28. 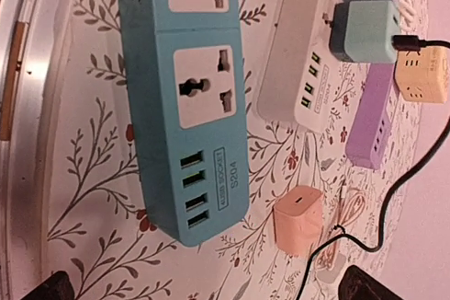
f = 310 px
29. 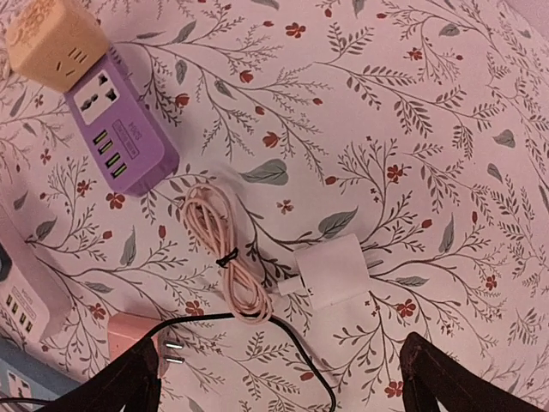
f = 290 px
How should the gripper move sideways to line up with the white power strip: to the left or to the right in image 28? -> Right.
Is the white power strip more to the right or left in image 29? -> Left.
